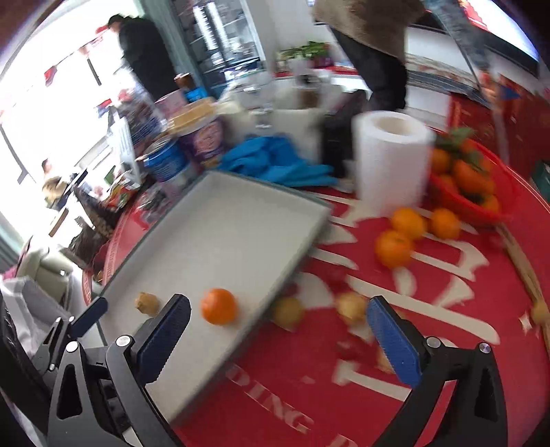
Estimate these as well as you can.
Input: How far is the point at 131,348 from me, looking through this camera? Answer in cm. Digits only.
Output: 6.0
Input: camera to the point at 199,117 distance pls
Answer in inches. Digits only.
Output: 9.9
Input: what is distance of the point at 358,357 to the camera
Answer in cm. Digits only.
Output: 14.8
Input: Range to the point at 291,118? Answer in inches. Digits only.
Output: 9.2
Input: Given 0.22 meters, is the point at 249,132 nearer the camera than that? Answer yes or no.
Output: No.
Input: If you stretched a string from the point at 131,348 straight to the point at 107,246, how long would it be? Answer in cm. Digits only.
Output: 50.4
